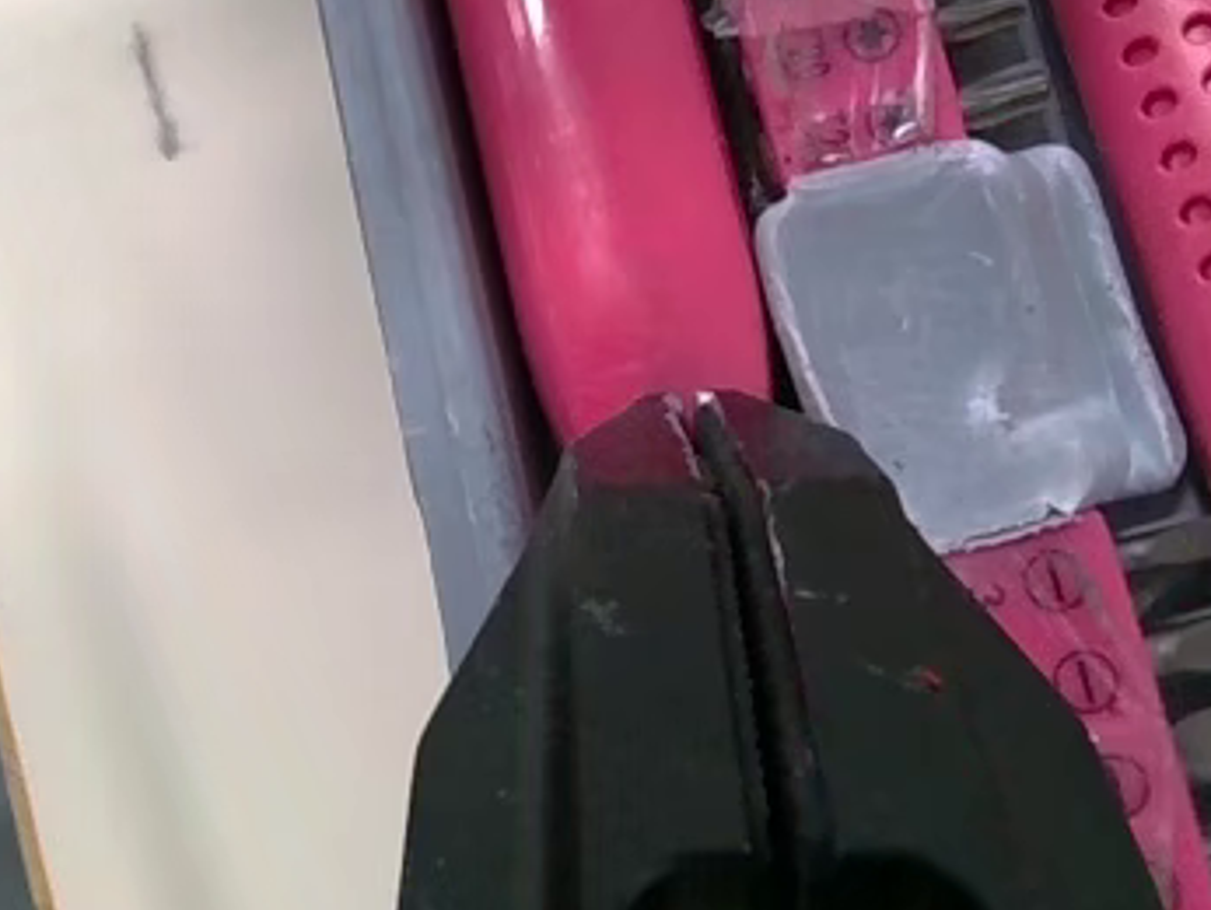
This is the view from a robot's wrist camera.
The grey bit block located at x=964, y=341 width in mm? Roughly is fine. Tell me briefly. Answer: Maybe 27mm.
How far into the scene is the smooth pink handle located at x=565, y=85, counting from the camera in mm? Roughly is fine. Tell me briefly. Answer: The depth is 114mm.
